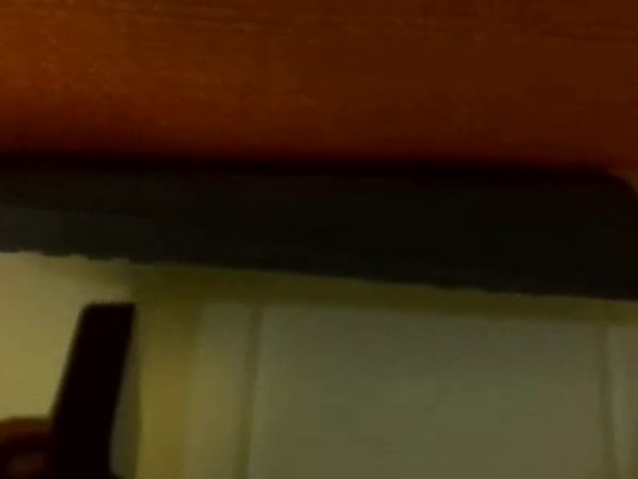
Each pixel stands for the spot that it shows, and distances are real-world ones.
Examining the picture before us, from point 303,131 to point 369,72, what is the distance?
21 millimetres

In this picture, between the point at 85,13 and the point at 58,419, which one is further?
the point at 85,13

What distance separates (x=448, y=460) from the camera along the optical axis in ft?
0.876

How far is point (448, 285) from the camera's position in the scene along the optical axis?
24.8 centimetres

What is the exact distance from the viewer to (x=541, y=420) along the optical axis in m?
0.271

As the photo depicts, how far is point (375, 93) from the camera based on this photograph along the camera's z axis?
0.756 feet

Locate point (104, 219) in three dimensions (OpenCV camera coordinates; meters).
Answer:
(-0.045, -0.004, 0.239)

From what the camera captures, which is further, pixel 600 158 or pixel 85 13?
pixel 600 158

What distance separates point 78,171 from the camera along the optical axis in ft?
0.796

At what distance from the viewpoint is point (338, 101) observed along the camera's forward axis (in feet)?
0.761

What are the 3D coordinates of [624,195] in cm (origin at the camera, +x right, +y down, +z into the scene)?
(6.5, -1.0, 25.4)

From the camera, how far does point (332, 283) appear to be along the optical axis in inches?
11.21

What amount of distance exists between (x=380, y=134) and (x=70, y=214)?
0.216 feet

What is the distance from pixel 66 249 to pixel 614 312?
0.424ft

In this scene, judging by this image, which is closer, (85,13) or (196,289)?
(85,13)

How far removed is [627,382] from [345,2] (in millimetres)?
116

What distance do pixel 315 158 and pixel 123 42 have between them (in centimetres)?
5.0

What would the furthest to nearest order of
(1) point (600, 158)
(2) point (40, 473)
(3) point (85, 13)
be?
(1) point (600, 158) > (3) point (85, 13) > (2) point (40, 473)

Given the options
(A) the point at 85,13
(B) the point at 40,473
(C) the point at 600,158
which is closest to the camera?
(B) the point at 40,473

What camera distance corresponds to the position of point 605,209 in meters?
0.249

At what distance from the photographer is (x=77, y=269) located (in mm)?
281

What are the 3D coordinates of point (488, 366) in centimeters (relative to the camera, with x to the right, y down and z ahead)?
(3.9, 2.9, 27.6)
